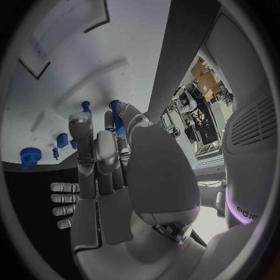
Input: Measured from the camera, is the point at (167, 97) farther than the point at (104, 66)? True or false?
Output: True.
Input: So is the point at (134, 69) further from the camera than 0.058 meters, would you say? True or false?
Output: True.
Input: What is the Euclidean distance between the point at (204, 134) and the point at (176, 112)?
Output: approx 1.35 meters
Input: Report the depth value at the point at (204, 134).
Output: Around 2.04 meters.
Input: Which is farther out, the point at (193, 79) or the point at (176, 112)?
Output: the point at (176, 112)
